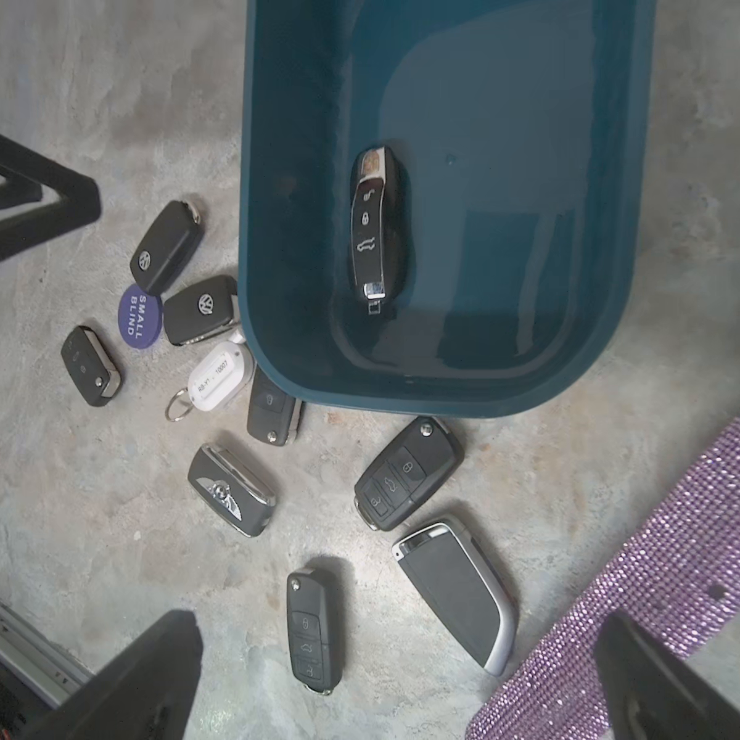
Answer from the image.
1. Is the storage box near (522, 193) beyond where the jaws end up after a 410mm advance along their pointing direction?
No.
2. Find the gripper-frame vertical offset from the pointing axis to the storage box near (522, 193). In millimetres, please. Count up as positive.
76
3. Left or right of the claw is the storage box near (522, 193)?
right
